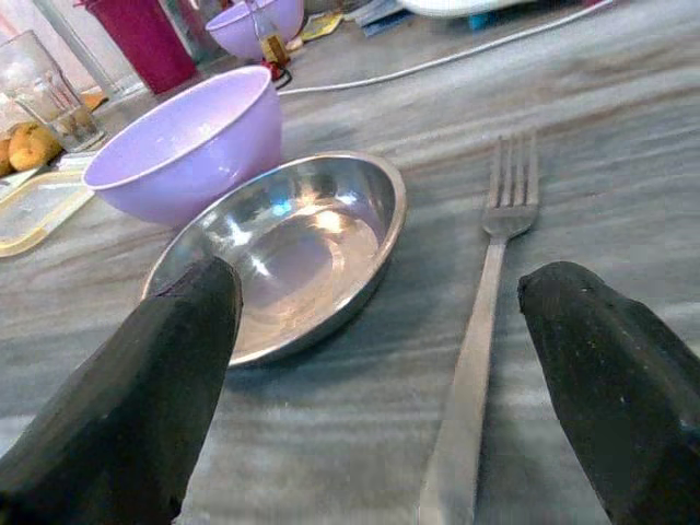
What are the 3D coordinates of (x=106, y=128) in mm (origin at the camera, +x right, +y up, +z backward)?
(-372, 195, -674)

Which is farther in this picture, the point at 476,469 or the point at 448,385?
the point at 448,385

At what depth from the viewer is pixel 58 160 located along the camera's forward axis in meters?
0.613

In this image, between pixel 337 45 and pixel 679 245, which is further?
pixel 337 45

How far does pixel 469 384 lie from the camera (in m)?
0.143

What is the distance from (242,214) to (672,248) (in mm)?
197

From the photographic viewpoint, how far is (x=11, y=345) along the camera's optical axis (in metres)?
0.297

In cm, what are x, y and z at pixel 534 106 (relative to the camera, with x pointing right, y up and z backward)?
(10.2, 8.3, -24.4)

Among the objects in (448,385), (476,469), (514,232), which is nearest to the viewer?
(476,469)

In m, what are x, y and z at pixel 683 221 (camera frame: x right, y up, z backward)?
(0.117, 0.012, -0.155)

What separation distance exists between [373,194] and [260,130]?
0.090 metres

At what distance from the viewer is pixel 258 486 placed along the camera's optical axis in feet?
0.513

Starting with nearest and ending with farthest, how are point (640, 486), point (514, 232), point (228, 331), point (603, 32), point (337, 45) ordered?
point (640, 486)
point (228, 331)
point (514, 232)
point (603, 32)
point (337, 45)

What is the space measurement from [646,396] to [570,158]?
16.6 centimetres

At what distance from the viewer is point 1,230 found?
47.0 centimetres

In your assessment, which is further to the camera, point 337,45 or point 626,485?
point 337,45

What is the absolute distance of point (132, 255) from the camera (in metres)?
0.317

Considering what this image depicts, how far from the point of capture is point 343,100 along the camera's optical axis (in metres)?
0.373

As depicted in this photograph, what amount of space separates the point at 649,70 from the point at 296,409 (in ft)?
0.769

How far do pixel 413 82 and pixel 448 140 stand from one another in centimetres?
10.1

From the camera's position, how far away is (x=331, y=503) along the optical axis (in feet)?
0.459

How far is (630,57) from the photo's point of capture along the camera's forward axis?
237 millimetres
